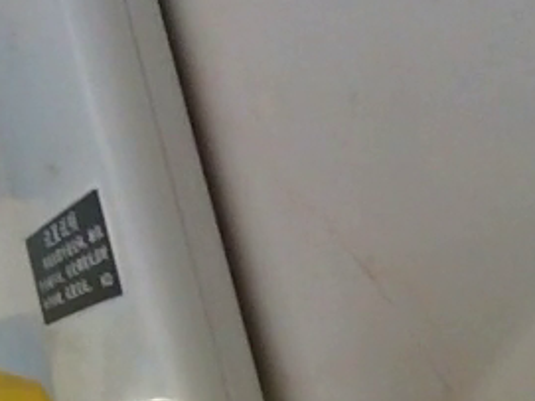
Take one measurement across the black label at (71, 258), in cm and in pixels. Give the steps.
True span ≈ 1.7 cm
Edge pixels: (60, 214), (84, 308)
Apparent span = √((84 − 60)² + (308 − 214)²) = 97 px
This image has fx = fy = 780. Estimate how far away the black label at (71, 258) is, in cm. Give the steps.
Depth = focal length × true span / apparent span = 780 × 1.7 / 97 = 13.7 cm
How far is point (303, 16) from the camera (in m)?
0.10
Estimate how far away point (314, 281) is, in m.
0.11
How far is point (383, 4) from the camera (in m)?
0.09
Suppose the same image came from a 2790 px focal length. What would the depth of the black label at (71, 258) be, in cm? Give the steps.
Depth = focal length × true span / apparent span = 2790 × 1.7 / 97 = 48.9 cm
